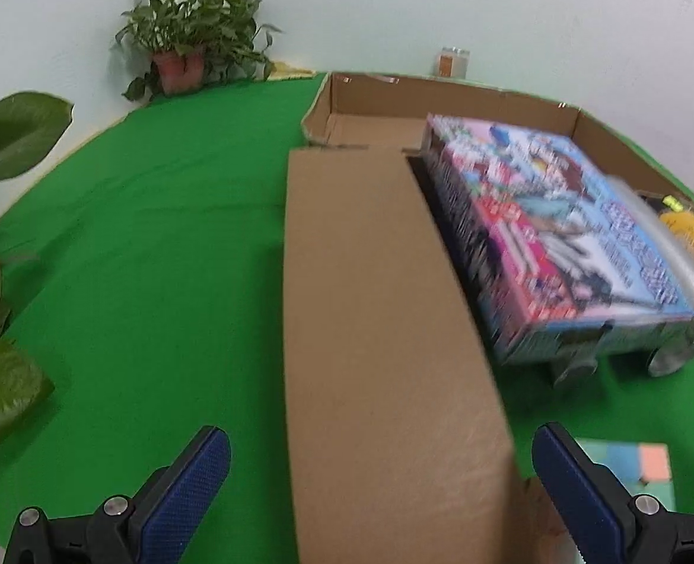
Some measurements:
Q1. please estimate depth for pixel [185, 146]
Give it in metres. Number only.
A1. 0.490

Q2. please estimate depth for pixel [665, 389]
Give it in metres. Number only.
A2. 0.185

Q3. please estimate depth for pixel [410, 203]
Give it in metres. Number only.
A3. 0.213

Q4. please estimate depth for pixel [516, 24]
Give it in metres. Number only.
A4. 0.898

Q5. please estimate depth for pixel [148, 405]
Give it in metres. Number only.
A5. 0.184

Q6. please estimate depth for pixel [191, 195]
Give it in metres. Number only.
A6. 0.361

